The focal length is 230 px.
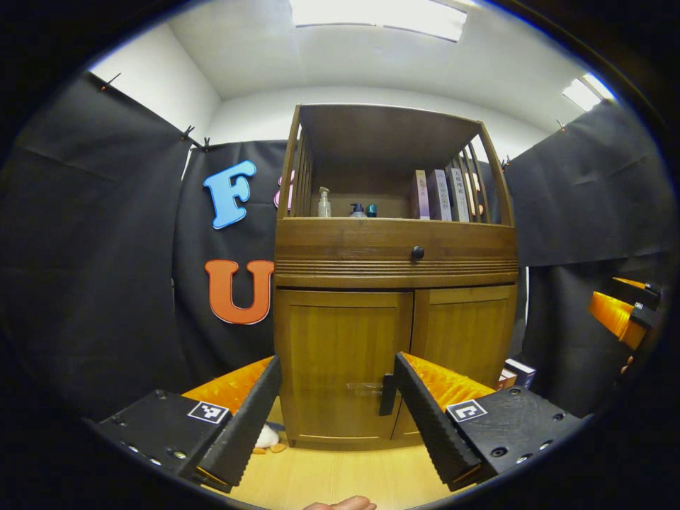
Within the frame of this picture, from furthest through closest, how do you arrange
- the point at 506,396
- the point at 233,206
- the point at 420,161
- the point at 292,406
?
the point at 233,206 > the point at 420,161 > the point at 292,406 > the point at 506,396

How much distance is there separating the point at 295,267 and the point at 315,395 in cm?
30.8

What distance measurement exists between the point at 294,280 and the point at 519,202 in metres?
1.216

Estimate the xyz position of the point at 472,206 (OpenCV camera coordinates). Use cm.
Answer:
(42.0, -17.6, 61.6)

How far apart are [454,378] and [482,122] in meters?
0.806

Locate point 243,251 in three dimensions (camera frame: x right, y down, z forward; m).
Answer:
(-0.383, -0.018, 0.840)

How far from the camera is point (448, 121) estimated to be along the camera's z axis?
0.522 m

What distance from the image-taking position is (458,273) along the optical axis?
0.398 metres

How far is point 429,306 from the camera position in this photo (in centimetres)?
39.5

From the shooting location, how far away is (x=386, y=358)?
39.2 cm

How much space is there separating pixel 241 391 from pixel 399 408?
46.3cm

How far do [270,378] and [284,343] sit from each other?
0.976 ft

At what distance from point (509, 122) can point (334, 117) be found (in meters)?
2.481

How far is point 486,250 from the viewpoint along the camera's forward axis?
40.3 centimetres

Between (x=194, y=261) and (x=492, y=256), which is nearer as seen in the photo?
(x=492, y=256)

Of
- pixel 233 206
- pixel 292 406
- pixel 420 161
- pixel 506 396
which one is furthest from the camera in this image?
pixel 233 206

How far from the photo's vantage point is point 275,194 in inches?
35.10

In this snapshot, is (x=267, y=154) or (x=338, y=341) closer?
(x=338, y=341)

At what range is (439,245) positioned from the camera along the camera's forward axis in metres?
0.407

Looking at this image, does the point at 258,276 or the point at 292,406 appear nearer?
the point at 292,406

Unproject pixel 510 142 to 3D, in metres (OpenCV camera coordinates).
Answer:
(1.700, -1.290, 1.516)

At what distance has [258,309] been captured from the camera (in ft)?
2.669

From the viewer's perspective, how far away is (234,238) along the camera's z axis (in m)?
0.843
